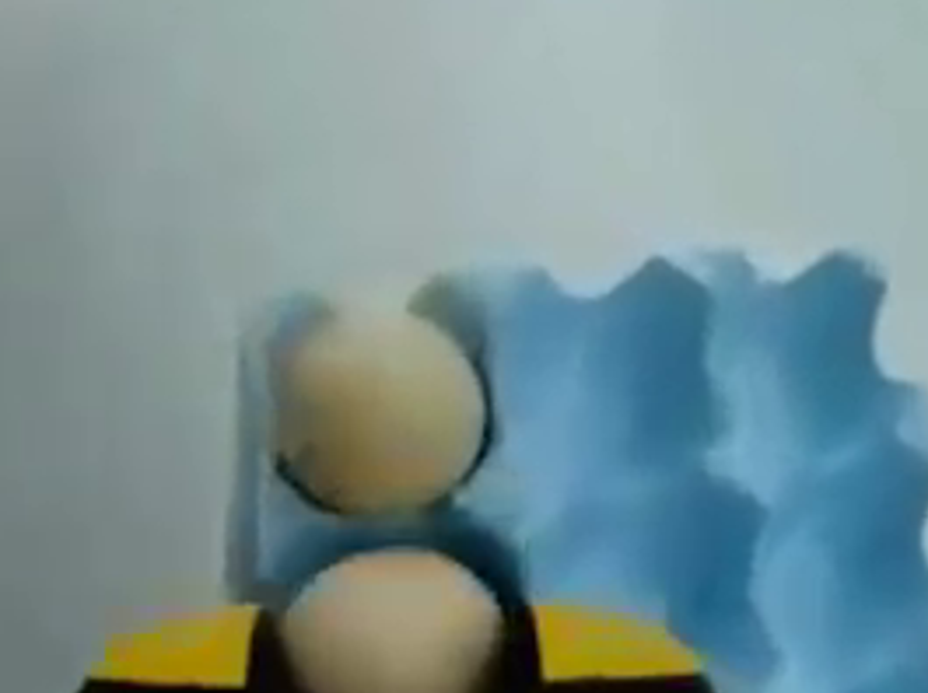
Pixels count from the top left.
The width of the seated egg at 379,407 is 0.040 m.
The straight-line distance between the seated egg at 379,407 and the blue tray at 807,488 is 0.092 m.
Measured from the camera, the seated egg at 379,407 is 0.124 m away.
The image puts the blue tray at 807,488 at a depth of 0.132 m.
